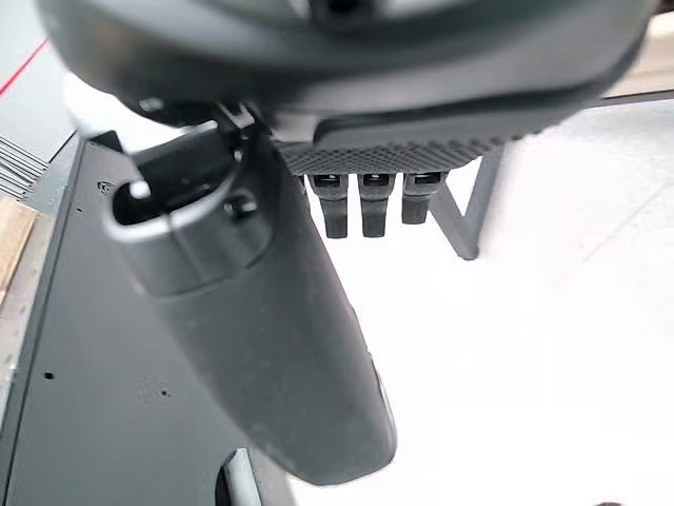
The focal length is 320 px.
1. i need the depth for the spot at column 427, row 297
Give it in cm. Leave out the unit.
56.4
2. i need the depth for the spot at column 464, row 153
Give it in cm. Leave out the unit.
8.3
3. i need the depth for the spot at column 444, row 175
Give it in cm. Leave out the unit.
13.0
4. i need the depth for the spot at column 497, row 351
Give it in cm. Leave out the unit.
46.6
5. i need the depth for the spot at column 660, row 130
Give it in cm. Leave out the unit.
46.8
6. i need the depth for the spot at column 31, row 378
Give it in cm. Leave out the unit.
38.4
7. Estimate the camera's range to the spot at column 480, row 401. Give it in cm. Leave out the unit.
45.1
